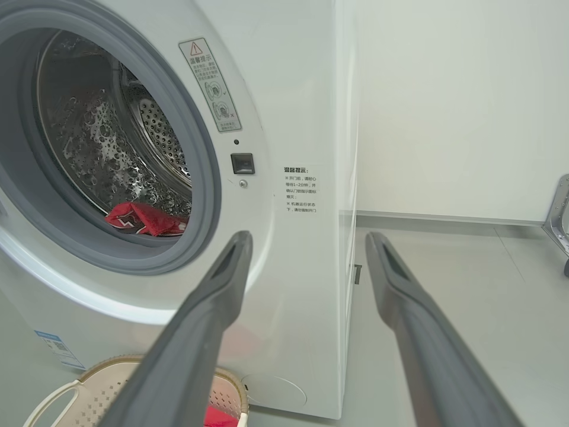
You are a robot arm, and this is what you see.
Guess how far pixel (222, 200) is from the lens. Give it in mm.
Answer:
299 millimeters or so.
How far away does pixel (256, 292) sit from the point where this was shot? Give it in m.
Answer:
0.329 meters, roughly.
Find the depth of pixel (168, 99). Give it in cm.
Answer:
About 25.0 centimeters.
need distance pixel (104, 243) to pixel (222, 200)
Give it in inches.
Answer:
Around 8.6 inches.
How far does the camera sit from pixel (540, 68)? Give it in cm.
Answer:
Its depth is about 60.9 centimeters.
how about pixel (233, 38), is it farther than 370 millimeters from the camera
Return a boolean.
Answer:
false
